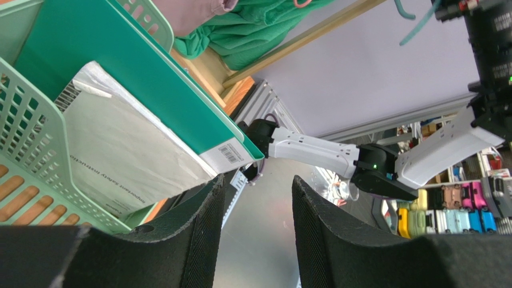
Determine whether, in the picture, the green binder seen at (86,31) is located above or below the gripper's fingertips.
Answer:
above
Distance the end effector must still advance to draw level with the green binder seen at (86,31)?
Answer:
14.8 cm
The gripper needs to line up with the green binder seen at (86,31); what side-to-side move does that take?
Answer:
left 15.9 cm
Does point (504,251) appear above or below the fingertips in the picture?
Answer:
below
